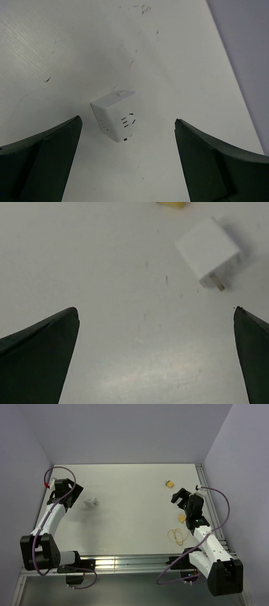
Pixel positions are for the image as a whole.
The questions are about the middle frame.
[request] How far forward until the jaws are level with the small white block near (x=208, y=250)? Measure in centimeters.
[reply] Approximately 12.7 centimeters.
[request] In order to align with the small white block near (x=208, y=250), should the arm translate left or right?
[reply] Right.
